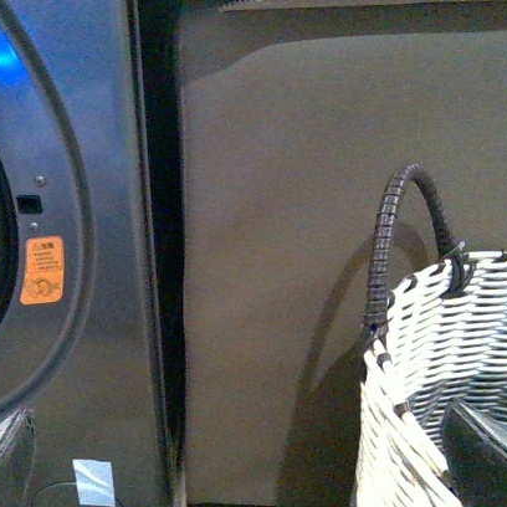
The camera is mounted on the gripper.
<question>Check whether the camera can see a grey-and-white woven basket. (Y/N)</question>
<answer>Y</answer>
